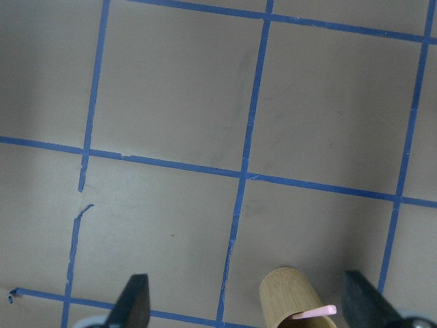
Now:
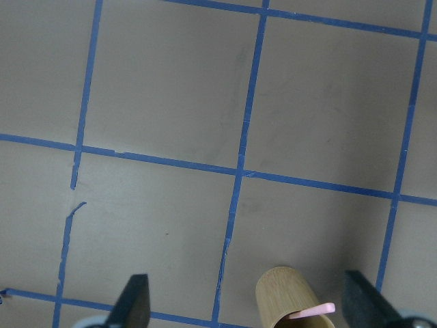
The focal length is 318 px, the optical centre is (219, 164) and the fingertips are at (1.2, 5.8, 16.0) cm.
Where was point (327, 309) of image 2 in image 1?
[329, 311]
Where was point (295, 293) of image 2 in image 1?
[298, 294]
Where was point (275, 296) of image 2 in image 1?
[278, 296]
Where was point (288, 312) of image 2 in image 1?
[291, 313]
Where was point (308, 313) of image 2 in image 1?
[311, 315]
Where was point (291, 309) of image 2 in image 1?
[294, 310]
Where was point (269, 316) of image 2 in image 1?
[272, 316]
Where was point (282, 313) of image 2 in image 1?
[285, 313]
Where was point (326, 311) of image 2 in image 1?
[328, 313]
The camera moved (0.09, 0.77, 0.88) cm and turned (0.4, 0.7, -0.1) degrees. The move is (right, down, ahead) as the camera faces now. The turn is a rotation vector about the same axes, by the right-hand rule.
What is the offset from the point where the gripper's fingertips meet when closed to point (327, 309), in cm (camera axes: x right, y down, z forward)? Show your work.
Match in image 1: (329, 311)
Lens distortion: small
With the camera's turn undone = (329, 311) rotated by (-0.4, -0.7, 0.1) degrees = (325, 313)
Shift in y = 313 - 309 = 4 px, too small to triangulate
Estimated depth ≈ 27.7 cm
Right of the camera = (x - centre x) · depth / focal length = (327 - 219) · 27.7 / 318 = 9.4 cm
Down from the camera = (y - centre y) · depth / focal length = (309 - 164) · 27.7 / 318 = 12.6 cm
Offset = (right, down, depth) - fingertips = (9.4, 12.6, 27.7) - (1.2, 5.8, 16.0) = (8.2, 6.8, 11.7) cm
Between the fingers? no
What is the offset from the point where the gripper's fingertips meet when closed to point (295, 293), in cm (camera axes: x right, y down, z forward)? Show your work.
Match in image 1: (298, 294)
Lens distortion: small
With the camera's turn undone = (298, 294) rotated by (-0.4, -0.7, 0.1) degrees = (294, 296)
Shift in y = 296 - 293 = 3 px, too small to triangulate
Estimated depth ≈ 38.9 cm
Right of the camera ≈ 9.2 cm
Down from the camera ≈ 15.9 cm
Offset = (right, down, depth) - fingertips = (9.2, 15.9, 38.9) - (1.2, 5.8, 16.0) = (8.0, 10.1, 22.9) cm
Between the fingers? no
